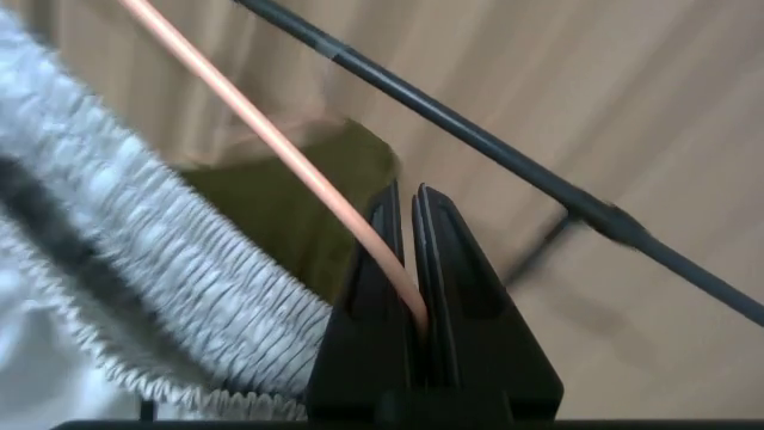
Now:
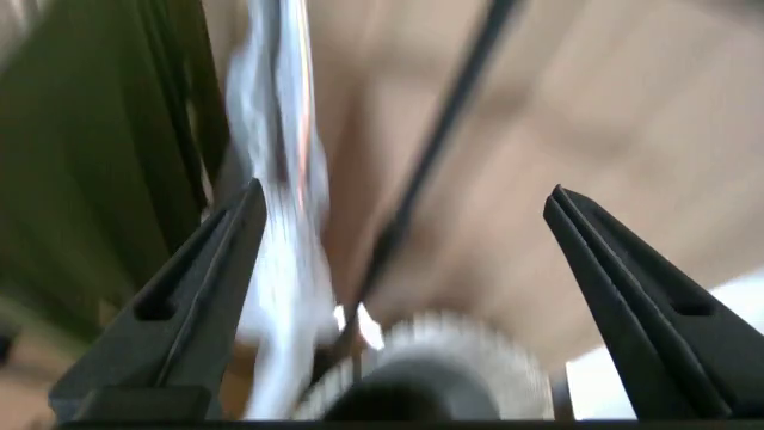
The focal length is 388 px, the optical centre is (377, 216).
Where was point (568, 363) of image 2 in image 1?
out of view
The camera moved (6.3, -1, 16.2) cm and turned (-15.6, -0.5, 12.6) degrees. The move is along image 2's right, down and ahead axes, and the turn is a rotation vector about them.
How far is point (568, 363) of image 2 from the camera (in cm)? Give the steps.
Match in image 1: out of view, so can't triangulate
Depth ≈ 120.8 cm
